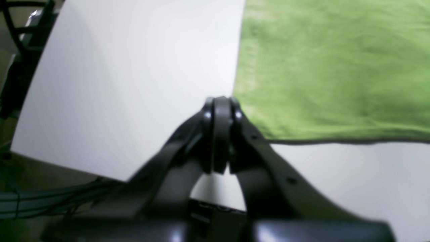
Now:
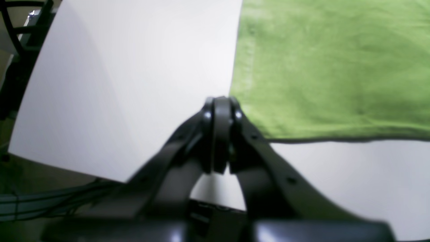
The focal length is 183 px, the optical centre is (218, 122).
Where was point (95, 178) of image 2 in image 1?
[96, 177]
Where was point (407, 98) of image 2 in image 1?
[411, 100]
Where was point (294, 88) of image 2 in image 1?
[297, 89]
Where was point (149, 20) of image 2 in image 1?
[152, 20]
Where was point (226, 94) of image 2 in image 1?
[227, 95]
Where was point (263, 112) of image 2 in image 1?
[266, 113]
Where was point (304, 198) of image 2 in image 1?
on the gripper
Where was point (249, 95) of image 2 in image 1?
[252, 96]
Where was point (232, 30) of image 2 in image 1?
[235, 31]
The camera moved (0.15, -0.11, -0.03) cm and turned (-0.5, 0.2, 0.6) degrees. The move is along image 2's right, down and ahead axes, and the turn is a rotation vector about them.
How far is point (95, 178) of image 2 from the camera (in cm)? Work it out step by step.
In image 1: (96, 177)
Lens distortion: small
Corrected for the turn = (96, 177) rotated by (0.5, -0.2, -0.6) degrees = (96, 177)
Parallax in x = 96 - 95 = 1 px, too small to triangulate
Estimated depth ≈ 18.7 cm
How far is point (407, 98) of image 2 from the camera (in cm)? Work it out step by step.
In image 1: (411, 100)
Lens distortion: too large to triangulate
Estimated depth ≈ 14.2 cm
